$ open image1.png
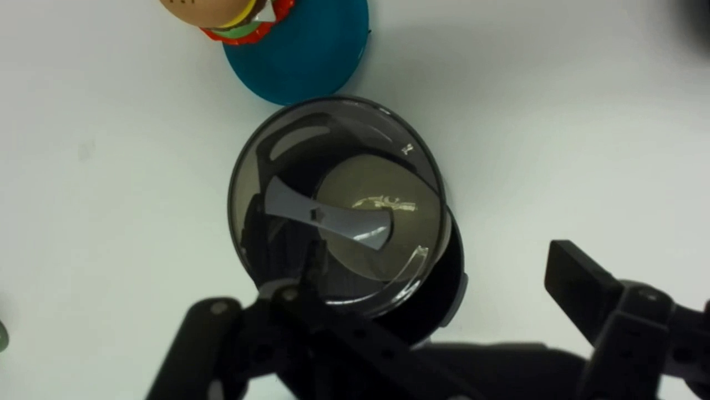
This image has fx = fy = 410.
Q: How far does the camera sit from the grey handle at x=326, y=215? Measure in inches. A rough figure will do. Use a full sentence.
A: The camera sees the grey handle at x=326, y=215 at a depth of 7 inches.
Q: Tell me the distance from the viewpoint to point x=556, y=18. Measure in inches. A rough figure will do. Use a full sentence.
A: The camera sees point x=556, y=18 at a depth of 9 inches.
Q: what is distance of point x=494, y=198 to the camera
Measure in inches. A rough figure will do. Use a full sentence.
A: In this image, the depth of point x=494, y=198 is roughly 10 inches.
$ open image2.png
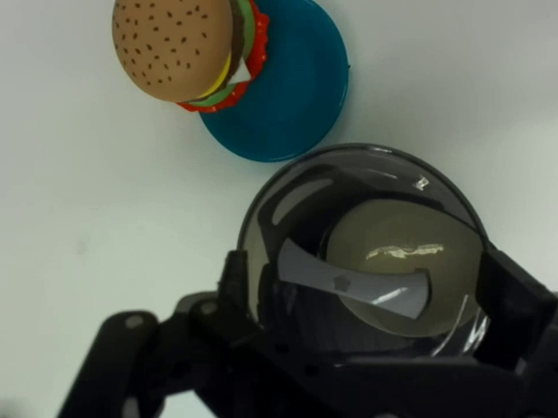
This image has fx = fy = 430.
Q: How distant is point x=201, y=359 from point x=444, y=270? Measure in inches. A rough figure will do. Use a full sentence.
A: distance from point x=444, y=270 to point x=201, y=359 is roughly 4 inches
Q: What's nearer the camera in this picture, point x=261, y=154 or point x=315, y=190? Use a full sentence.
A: From the camera's viewpoint, the closer of point x=261, y=154 and point x=315, y=190 is point x=315, y=190.
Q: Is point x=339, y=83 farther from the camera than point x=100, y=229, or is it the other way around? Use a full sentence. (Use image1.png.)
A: Of point x=339, y=83 and point x=100, y=229, the one farther from the camera is point x=100, y=229.
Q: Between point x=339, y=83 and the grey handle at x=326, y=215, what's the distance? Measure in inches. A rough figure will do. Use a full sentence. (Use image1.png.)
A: Measured point to point, point x=339, y=83 and the grey handle at x=326, y=215 are 4 inches apart.
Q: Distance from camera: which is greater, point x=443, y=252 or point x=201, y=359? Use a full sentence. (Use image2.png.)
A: Out of point x=443, y=252 and point x=201, y=359, the one further from the camera is point x=443, y=252.
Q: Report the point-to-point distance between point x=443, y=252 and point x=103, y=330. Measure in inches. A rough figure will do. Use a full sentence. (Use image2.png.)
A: The vector from point x=443, y=252 to point x=103, y=330 has a length of 5 inches.
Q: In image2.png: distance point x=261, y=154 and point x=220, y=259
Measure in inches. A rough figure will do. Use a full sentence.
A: Point x=220, y=259 lies at a distance from point x=261, y=154 of about 3 inches.
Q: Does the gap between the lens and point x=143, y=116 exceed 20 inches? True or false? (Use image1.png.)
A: false
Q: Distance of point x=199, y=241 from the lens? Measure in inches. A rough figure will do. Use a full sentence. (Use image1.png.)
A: Point x=199, y=241 is at a depth of 12 inches.
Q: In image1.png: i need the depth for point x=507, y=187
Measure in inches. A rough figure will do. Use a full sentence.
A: From where the picture was taken, point x=507, y=187 is about 10 inches away.
